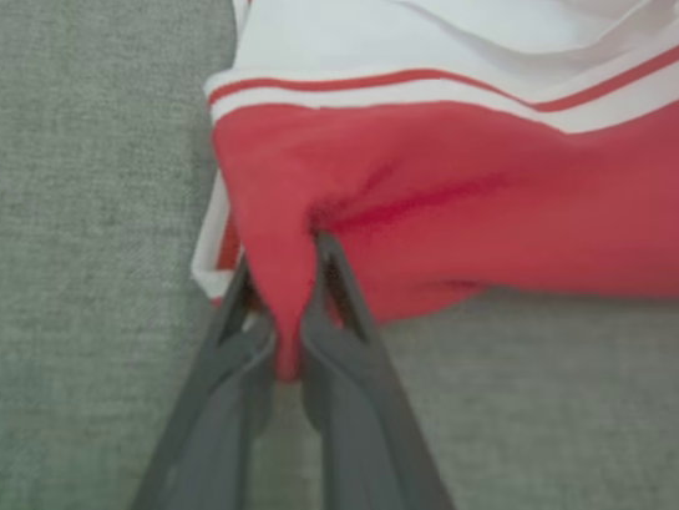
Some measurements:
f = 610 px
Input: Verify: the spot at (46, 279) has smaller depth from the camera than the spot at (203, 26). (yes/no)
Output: yes
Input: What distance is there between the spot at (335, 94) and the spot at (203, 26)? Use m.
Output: 0.048 m
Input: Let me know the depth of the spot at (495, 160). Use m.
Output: 0.144 m
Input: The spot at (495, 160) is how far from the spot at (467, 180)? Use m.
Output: 0.008 m
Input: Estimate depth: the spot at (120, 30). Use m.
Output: 0.148 m
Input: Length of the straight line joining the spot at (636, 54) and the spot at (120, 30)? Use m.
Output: 0.145 m
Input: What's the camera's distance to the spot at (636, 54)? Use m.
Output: 0.181 m
